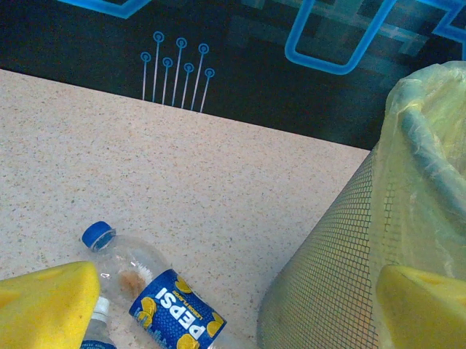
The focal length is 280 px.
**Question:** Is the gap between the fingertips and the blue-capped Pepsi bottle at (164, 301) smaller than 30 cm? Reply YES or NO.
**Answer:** YES

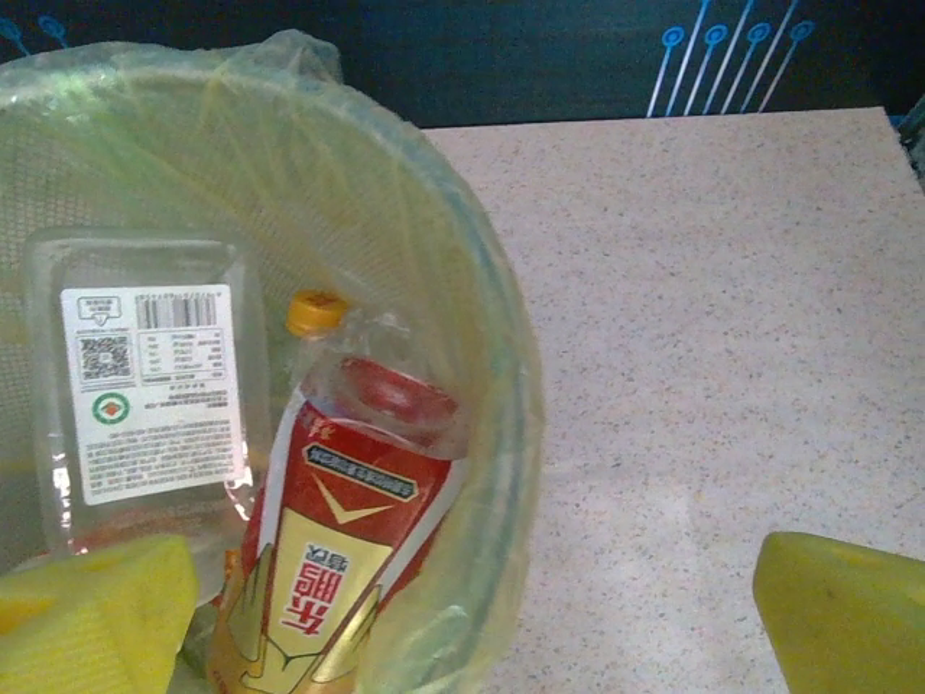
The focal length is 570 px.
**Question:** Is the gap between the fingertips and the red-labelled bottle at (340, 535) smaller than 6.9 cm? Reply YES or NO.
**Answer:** NO

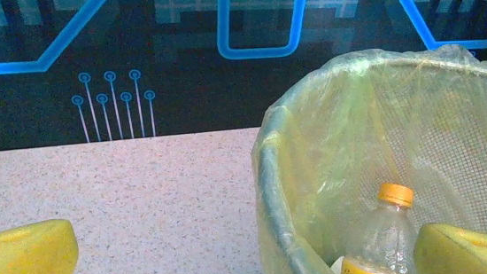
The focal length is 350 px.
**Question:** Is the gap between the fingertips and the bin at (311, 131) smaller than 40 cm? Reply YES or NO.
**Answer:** YES

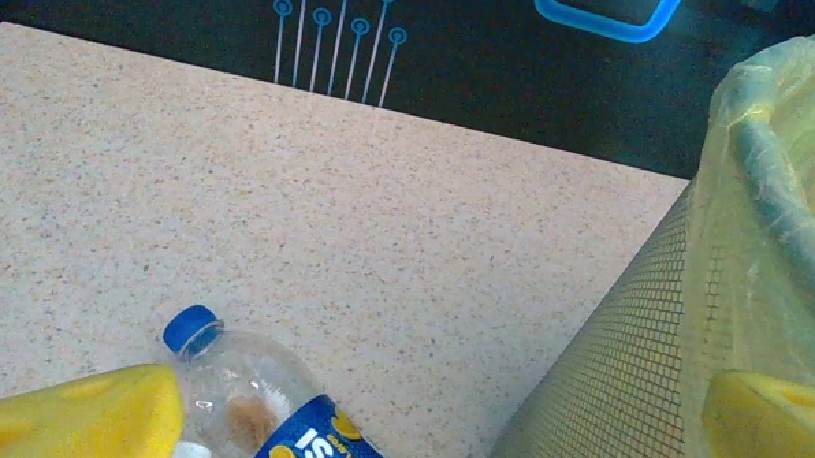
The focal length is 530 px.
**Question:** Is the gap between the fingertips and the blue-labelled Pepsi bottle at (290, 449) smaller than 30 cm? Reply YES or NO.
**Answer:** YES

